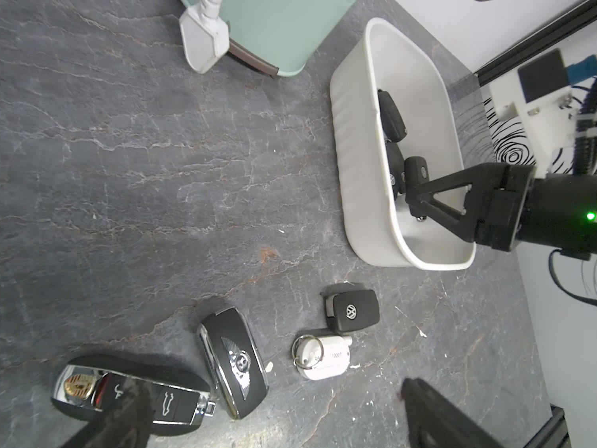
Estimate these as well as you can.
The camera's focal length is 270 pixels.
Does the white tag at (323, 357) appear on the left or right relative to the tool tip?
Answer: right
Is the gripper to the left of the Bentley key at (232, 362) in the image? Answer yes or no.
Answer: no
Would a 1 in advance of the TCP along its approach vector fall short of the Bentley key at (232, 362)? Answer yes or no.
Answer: yes
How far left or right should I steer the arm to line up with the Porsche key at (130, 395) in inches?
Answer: left 1.8 in
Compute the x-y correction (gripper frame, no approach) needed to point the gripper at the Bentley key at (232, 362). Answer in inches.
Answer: left 1.1 in, then down 2.2 in
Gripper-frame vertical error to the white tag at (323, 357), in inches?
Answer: down 3.6 in
